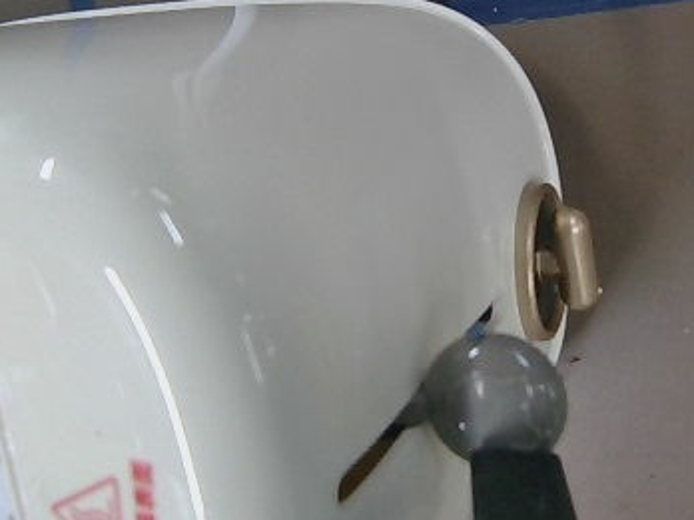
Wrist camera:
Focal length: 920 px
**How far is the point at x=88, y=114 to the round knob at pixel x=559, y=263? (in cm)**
12.6 centimeters

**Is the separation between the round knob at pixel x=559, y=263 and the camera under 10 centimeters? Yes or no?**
No

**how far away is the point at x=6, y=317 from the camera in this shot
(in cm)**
13.9 centimeters

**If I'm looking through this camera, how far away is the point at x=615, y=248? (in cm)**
26.1 centimeters

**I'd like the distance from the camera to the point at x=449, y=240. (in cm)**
19.0 centimeters

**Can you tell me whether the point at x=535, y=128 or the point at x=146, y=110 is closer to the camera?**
The point at x=146, y=110

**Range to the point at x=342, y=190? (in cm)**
16.5 centimeters

